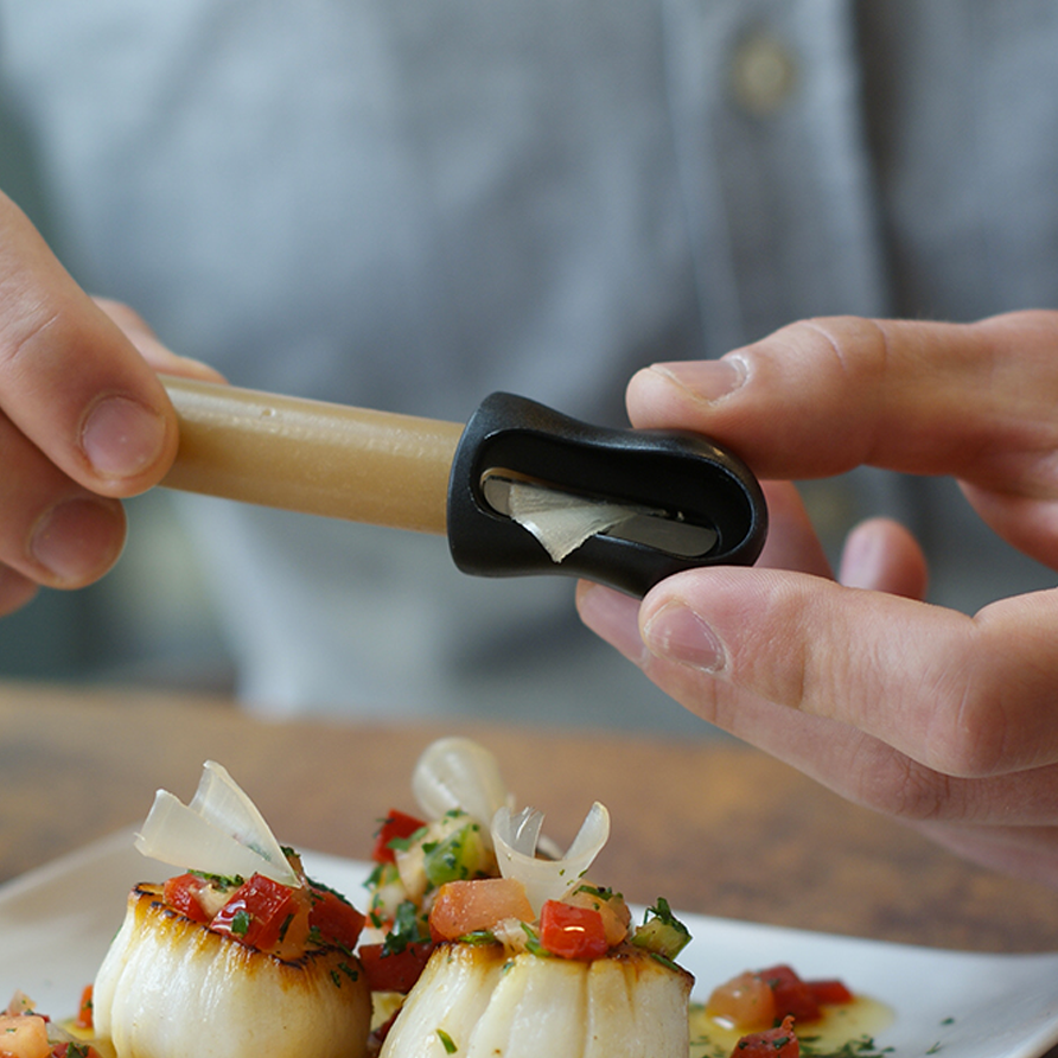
<question>How far are the diced tomato seen at 477,906 and the chopped red pepper seen at 266,917 from each other? Reply in plain English.</question>
<answer>My estimate is 3.1 cm.</answer>
<question>Looking at this photo, what's the depth of the chopped red pepper seen at 266,917? Reply in plain English.</question>
<answer>It's about 28.6 cm away.</answer>
<question>Please determine whether the spot at 37,912 is closer to the camera than the diced tomato seen at 477,906. Answer yes or no.</question>
<answer>No</answer>
<question>i need the depth for the spot at 682,409
Reply in plain English.</question>
<answer>Roughly 28.5 cm.</answer>
